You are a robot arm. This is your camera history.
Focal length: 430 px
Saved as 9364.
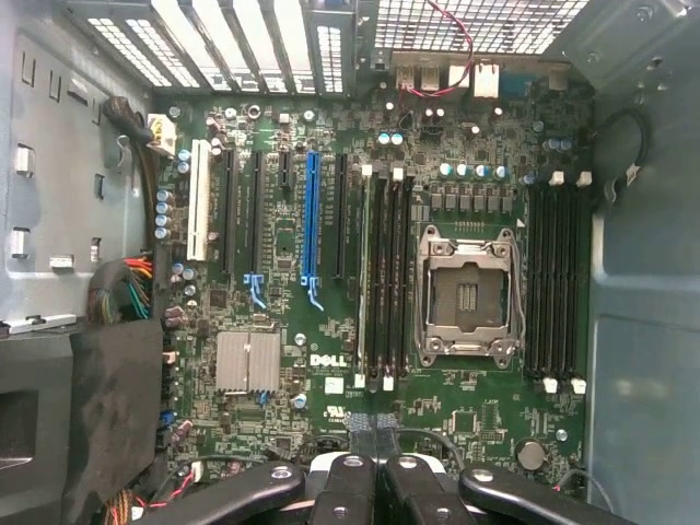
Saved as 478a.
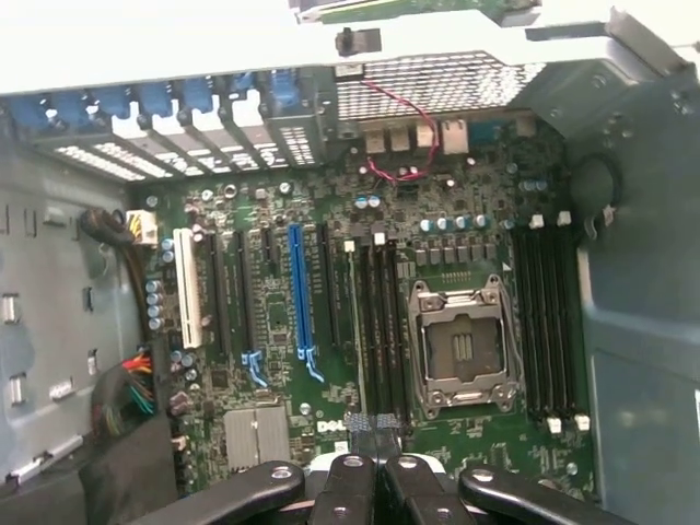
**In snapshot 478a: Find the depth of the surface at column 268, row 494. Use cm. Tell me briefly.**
About 9.1 cm.

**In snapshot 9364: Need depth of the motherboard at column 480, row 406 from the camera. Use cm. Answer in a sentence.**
That's 32.1 cm.

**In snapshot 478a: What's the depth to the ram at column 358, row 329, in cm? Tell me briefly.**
Depth: 30.4 cm.

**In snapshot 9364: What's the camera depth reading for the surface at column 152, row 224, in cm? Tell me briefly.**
31.9 cm.

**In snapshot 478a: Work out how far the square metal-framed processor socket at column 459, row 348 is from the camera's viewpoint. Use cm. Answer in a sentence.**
It's about 32.4 cm away.

